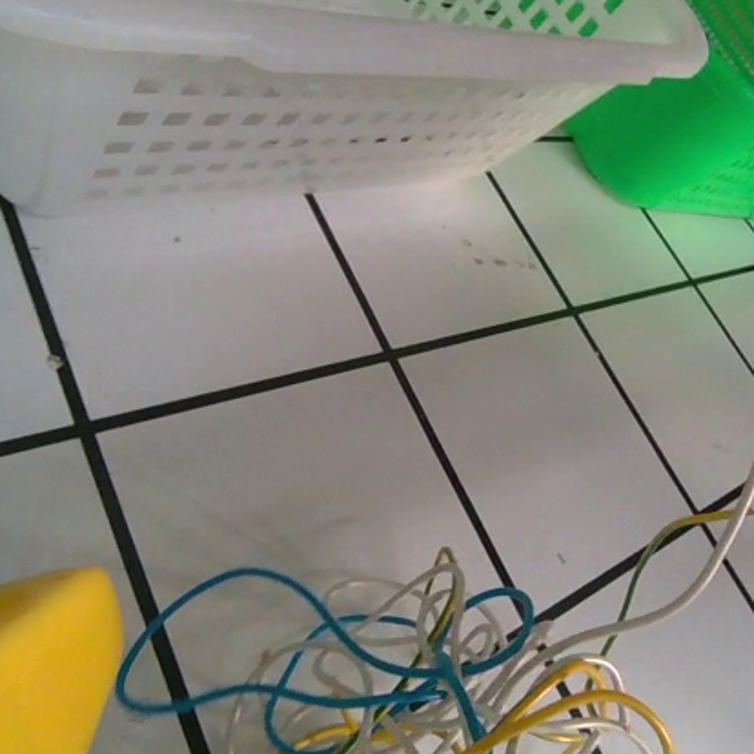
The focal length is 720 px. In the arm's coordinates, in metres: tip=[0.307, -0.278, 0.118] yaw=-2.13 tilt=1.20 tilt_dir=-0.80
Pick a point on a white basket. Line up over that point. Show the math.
White basket: pixel (306, 90)
Spot straight below the gripper: (232, 740)
Offset right in the picture ≈ -0.031 m, ignoring height (the point only appears right of the landing spot because of the viewpoint)
Offset up in the picture ≈ 0.133 m
Picture right, in the arm's axes = (cos(yaw), sin(yaw)) = (cos(-2.13), sin(-2.13)) = (-0.531, -0.848)
Picture up, in the arm's axes = (-sin(yaw), cos(yaw)) = (0.848, -0.531)
Move = offset right · picture right + offset up · picture up = -0.031 · (-0.531, -0.848) + 0.133 · (0.848, -0.531) = (0.129, -0.044) m
Target = tip + move = (0.307, -0.278) + (0.129, -0.044) = (0.436, -0.322) m
Length of the move = √(0.129² + (-0.044)²) = 0.136 m
Already lined up (within 0.02 m)? 0.136 ≥ 0.02, so no
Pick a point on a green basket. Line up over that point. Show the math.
Green basket: pixel (734, 144)
Spot straight below the gripper: (232, 740)
Offset right in the picture ≈ 0.154 m
Offset up in the picture ≈ 0.238 m
Picture right, in the arm's axes = (cos(yaw), sin(yaw)) = (cos(-2.13), sin(-2.13)) = (-0.531, -0.848)
Picture up, in the arm's axes = (-sin(yaw), cos(yaw)) = (0.848, -0.531)
Move = offset right · picture right + offset up · picture up = 0.154 · (-0.531, -0.848) + 0.238 · (0.848, -0.531) = (0.120, -0.257) m
Target = tip + move = (0.307, -0.278) + (0.120, -0.257) = (0.427, -0.535) m
Length of the move = √(0.120² + (-0.257)²) = 0.284 m
Already lined up (within 0.02 m)? 0.284 ≥ 0.02, so no
